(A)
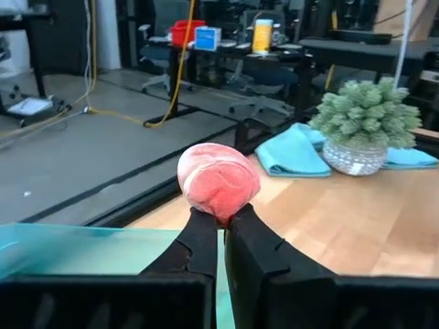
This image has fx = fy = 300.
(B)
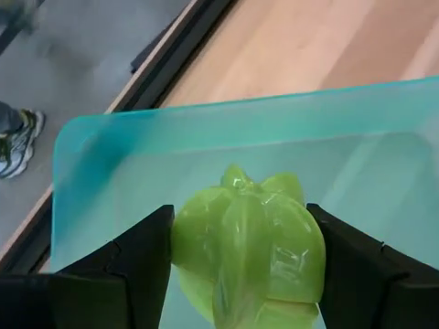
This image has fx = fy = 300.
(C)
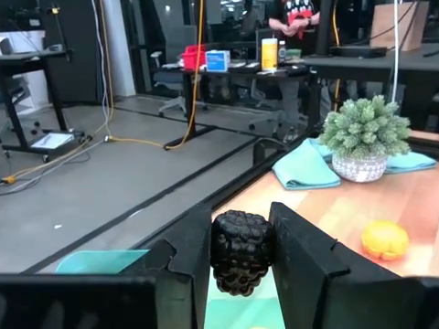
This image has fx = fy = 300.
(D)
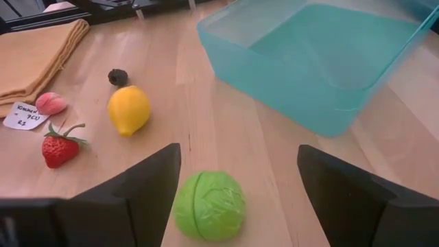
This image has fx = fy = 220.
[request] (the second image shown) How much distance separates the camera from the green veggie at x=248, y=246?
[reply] 77 millimetres
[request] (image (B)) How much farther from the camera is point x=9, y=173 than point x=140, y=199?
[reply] 836 millimetres
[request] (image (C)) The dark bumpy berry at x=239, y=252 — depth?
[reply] 83 millimetres
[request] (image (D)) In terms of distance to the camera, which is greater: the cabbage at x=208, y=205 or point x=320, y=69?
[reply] Point x=320, y=69
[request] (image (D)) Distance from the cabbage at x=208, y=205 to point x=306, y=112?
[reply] 124 millimetres
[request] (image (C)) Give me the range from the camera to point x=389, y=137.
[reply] 478 millimetres
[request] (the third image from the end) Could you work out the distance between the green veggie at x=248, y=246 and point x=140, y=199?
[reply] 161 millimetres
